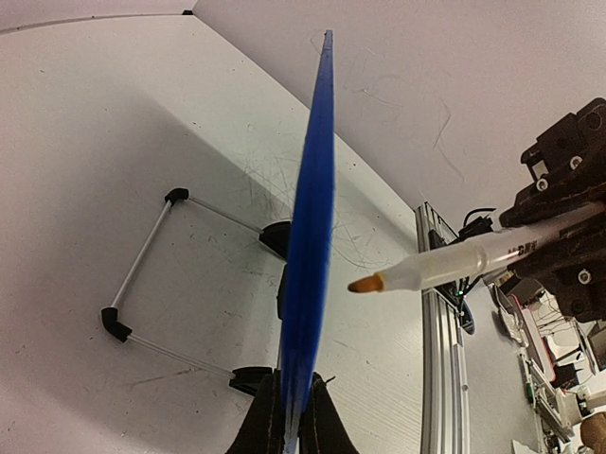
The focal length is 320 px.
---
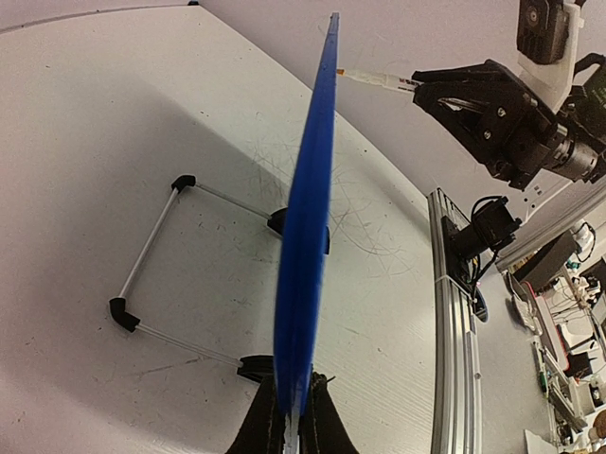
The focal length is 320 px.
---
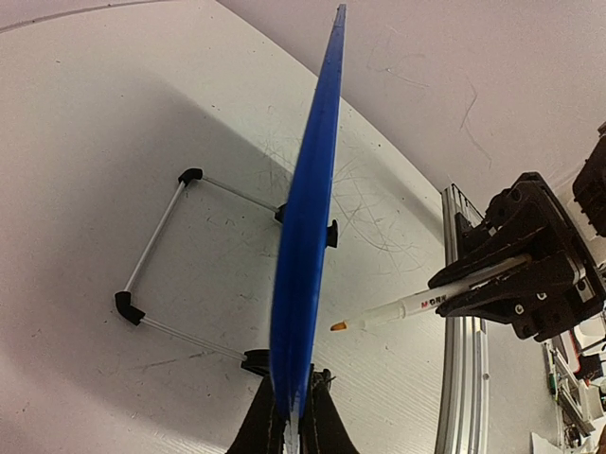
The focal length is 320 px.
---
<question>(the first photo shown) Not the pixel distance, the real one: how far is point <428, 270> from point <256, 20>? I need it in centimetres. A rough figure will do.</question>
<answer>approx 74 centimetres</answer>
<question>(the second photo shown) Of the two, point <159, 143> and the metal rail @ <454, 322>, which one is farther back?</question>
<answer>That's the metal rail @ <454, 322>.</answer>
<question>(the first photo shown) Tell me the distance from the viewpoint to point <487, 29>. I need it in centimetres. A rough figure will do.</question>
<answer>Around 51 centimetres.</answer>
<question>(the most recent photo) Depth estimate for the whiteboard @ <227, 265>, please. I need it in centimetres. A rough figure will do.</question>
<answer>It's roughly 27 centimetres from the lens.</answer>
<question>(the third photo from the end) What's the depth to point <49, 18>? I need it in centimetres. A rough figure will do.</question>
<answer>Depth: 31 centimetres.</answer>
